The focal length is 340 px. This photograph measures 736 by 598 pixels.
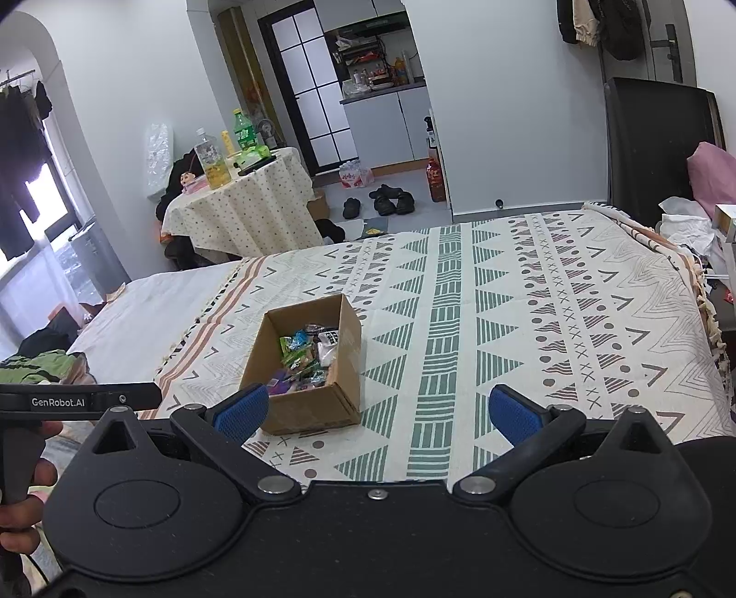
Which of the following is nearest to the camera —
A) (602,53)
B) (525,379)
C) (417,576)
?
(417,576)

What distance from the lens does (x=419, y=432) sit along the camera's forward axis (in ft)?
1.412

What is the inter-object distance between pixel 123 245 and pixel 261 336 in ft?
5.459

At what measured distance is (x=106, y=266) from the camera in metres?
1.846

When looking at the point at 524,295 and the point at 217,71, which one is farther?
the point at 217,71

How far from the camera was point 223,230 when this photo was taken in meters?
1.143

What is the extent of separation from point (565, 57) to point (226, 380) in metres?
1.864

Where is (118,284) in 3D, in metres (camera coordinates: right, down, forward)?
(-1.794, -0.120, 1.898)

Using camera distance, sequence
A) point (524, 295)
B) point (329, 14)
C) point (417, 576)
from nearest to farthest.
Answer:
point (417, 576)
point (524, 295)
point (329, 14)

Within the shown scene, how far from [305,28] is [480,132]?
242.6cm

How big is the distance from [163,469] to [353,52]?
3488 mm

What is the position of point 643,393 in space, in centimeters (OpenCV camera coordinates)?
(35.9, 12.3, 34.6)

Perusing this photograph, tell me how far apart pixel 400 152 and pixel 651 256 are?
8.622ft

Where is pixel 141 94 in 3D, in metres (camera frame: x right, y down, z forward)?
(-1.411, -1.253, 1.417)

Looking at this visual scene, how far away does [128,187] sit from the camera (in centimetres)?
147.5

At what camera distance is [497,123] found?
1.488 m

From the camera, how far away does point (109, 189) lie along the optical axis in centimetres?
135.0

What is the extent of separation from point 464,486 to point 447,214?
80.67 inches

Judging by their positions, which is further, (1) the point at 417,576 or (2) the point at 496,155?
(2) the point at 496,155

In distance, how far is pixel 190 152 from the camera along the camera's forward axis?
5.405ft

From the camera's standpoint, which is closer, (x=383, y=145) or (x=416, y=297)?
(x=416, y=297)

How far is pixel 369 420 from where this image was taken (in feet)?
1.535

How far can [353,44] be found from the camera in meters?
2.533
